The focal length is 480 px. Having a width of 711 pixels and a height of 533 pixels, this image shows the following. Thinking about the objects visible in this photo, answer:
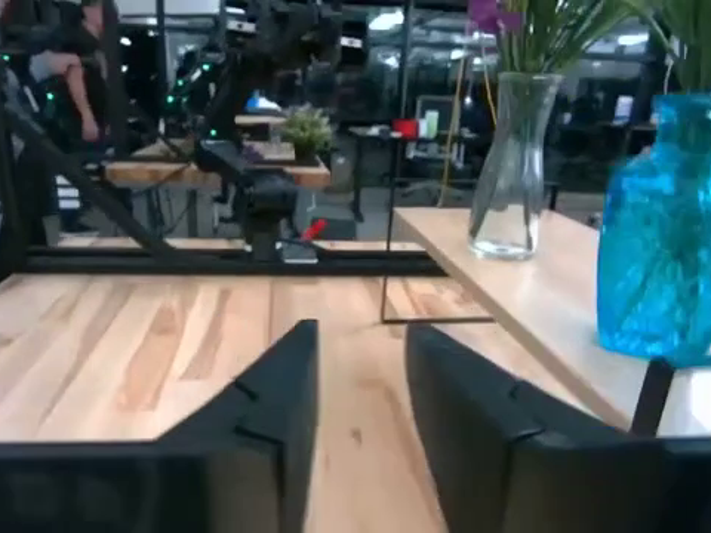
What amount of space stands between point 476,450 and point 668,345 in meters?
0.22

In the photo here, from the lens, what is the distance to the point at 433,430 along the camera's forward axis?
3.47 inches

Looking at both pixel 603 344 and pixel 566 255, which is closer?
pixel 603 344

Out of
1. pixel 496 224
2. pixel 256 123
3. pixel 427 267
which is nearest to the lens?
pixel 496 224

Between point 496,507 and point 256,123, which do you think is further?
point 256,123

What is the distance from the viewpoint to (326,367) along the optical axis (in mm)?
498

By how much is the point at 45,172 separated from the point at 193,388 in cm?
51.1

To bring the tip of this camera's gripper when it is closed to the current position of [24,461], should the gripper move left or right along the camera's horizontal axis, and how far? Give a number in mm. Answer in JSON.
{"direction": "left", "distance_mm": 28}

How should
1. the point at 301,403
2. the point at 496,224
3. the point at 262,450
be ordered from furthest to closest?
1. the point at 496,224
2. the point at 301,403
3. the point at 262,450

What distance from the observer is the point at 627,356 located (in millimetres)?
255

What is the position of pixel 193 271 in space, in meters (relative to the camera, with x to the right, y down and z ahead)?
(-0.244, 0.008, 0.710)

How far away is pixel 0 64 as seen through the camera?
58.7cm

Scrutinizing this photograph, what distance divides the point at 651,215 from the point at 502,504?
8.04 inches

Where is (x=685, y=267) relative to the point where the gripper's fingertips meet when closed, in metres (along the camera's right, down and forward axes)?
(0.143, -0.017, 0.111)

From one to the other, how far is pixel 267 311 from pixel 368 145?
4419 mm

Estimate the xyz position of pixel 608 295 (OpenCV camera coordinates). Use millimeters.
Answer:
(128, 15, 251)

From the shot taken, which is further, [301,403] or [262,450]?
[301,403]

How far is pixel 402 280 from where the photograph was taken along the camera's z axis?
2.449 feet

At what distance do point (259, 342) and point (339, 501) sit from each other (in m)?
0.23

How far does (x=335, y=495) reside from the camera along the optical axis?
1.122ft

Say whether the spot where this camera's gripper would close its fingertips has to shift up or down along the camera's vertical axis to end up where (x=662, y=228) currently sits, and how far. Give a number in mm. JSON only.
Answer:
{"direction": "up", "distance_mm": 34}

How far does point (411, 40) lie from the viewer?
476.8 cm

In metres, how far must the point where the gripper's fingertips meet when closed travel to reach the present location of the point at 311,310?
0.52

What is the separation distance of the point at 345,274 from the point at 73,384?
0.41 metres

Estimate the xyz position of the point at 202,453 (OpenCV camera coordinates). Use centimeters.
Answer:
(-1.1, 1.4, 3.5)

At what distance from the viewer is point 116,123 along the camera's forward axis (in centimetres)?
184.2

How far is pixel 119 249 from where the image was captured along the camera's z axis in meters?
0.73
